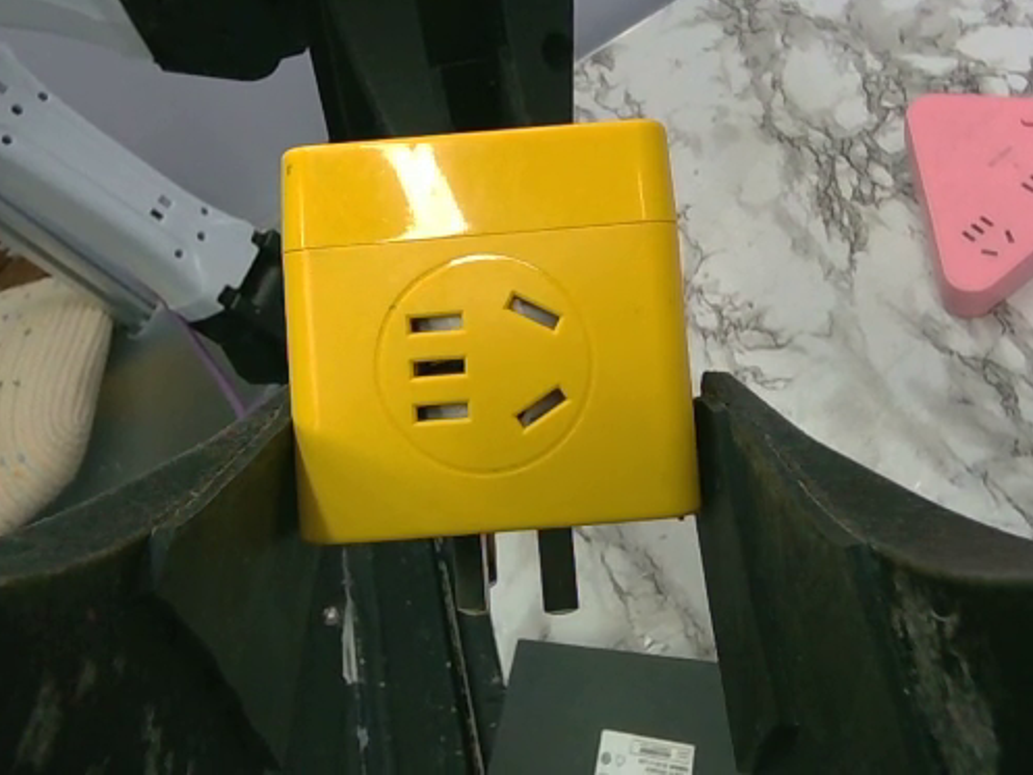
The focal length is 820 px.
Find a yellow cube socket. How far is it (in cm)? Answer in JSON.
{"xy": [489, 360], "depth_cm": 11.4}
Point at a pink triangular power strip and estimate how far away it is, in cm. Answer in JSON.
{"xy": [1019, 173], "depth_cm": 44.0}
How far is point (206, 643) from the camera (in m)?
0.08
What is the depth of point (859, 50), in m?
0.61
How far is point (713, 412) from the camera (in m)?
0.12
